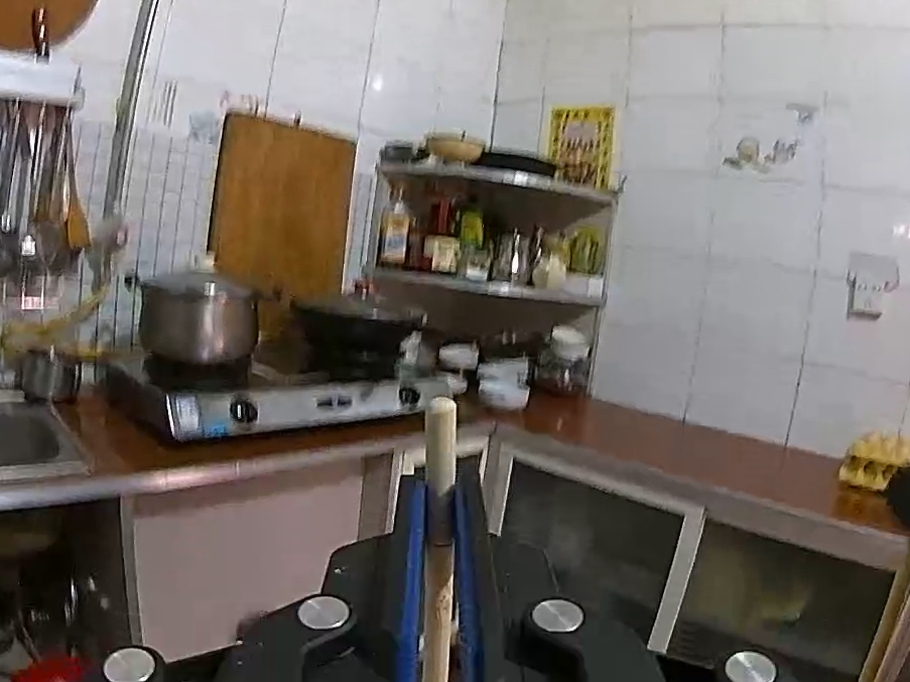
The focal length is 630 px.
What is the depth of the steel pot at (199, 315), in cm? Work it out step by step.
True size ≈ 17.9 cm
Edges: (196, 270), (198, 365)
Apparent size = √((198 - 196)² + (365 - 270)²) = 95 px
Depth = focal length · true size / apparent size = 630 · 17.9 / 95 = 118.7 cm
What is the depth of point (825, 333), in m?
1.48
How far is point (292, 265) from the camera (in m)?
1.67
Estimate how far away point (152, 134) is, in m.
1.32
